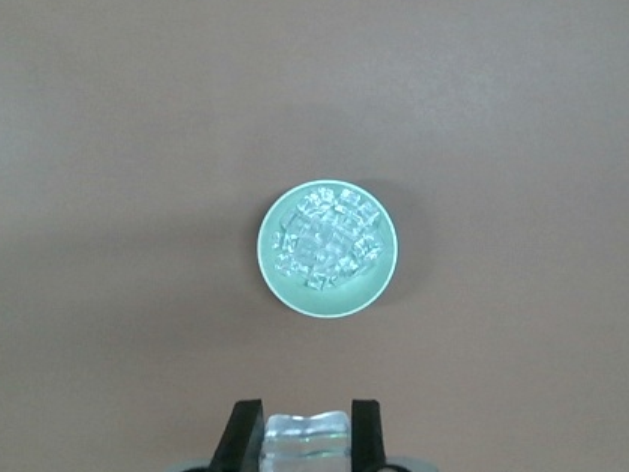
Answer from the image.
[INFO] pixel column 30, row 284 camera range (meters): 0.636
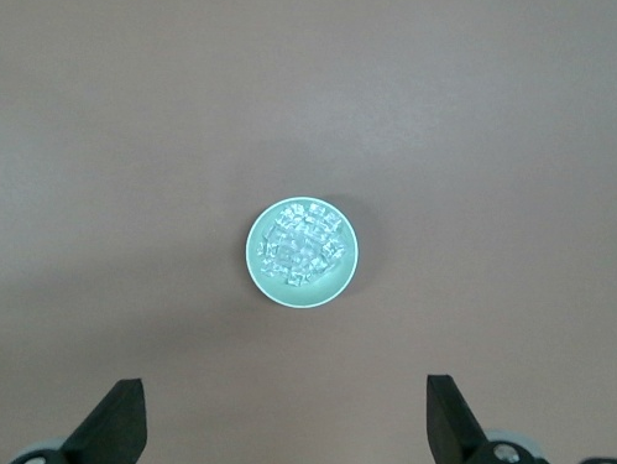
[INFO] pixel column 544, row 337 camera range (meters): 0.643
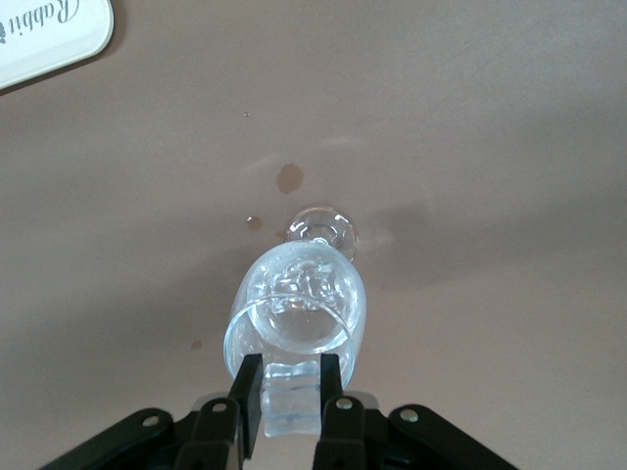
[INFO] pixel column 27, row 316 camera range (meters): 0.422
